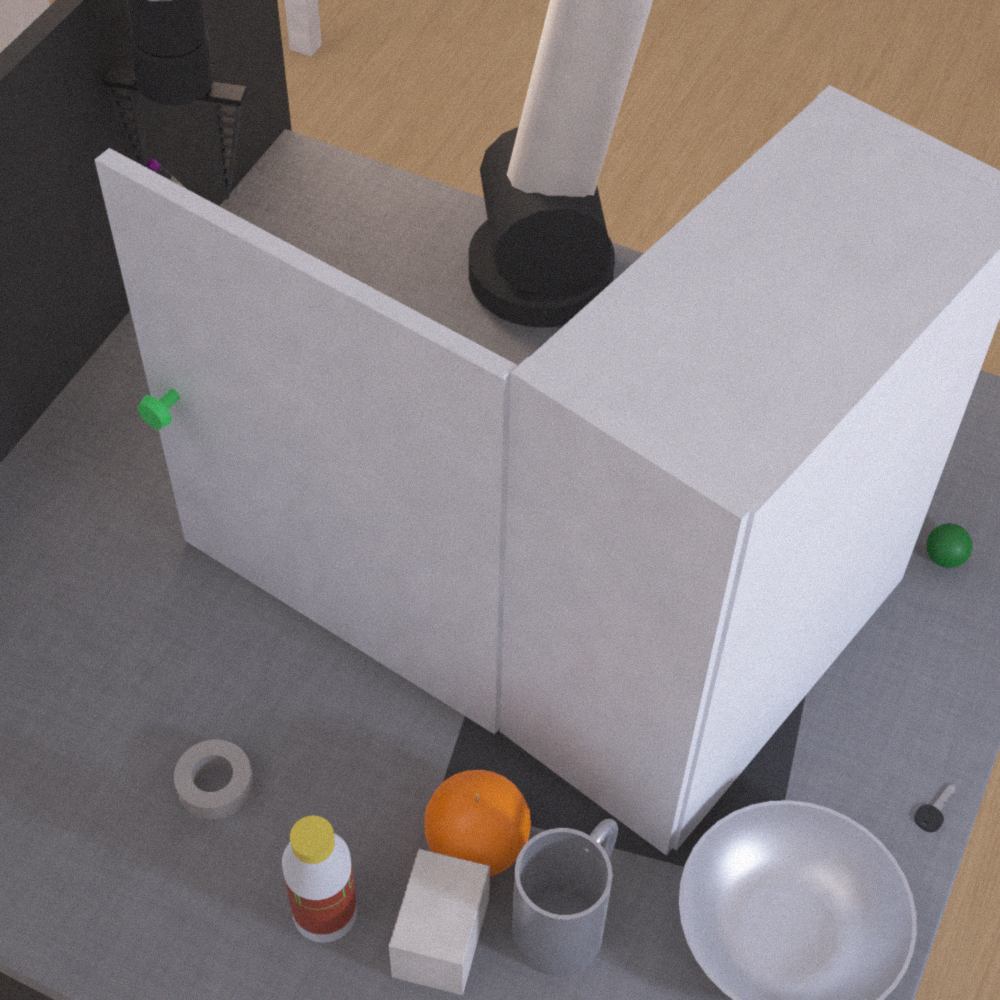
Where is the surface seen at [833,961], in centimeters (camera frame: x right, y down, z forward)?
(24.5, 33.9, 121.4)

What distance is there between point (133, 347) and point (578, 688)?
62.5 cm

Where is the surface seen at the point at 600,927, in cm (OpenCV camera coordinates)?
(7.1, 30.4, 117.4)

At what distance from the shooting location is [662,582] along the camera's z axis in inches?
40.01

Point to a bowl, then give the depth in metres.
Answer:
(797, 906), 1.240 metres

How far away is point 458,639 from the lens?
4.092 feet

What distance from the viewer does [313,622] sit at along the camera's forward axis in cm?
138.9

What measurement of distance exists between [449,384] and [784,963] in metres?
0.515

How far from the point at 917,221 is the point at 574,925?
0.524 meters

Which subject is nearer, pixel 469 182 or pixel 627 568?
pixel 627 568

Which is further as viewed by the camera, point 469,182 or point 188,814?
point 469,182

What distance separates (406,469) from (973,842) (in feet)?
4.639

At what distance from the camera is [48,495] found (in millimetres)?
1464

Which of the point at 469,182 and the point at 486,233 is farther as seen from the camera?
the point at 469,182

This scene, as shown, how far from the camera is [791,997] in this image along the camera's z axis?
119.2 cm

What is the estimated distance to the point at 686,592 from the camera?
1005mm

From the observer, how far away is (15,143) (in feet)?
4.370

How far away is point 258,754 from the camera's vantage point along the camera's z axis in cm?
131.4
